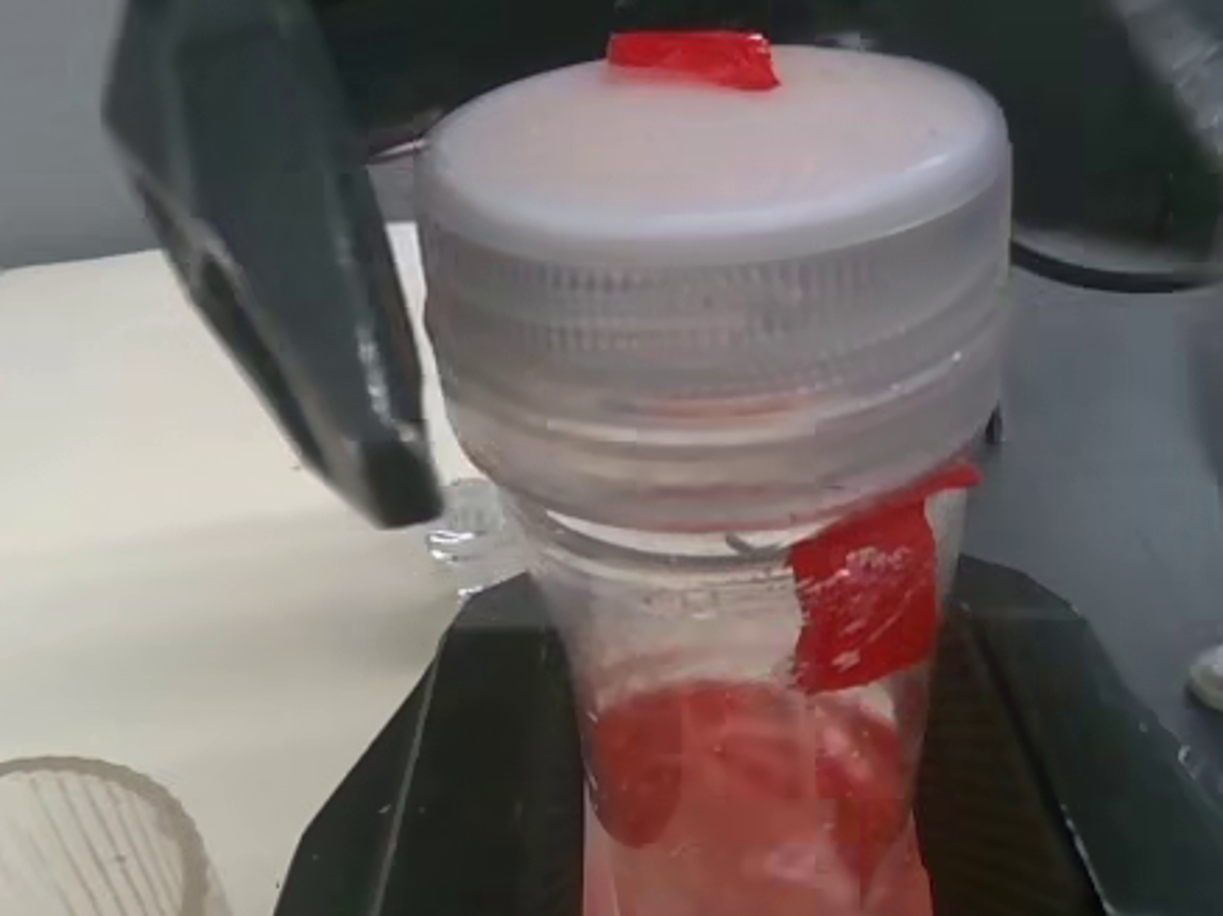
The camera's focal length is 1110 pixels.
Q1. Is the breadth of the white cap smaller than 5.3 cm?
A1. yes

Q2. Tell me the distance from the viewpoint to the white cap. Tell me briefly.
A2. Approximately 5.6 cm.

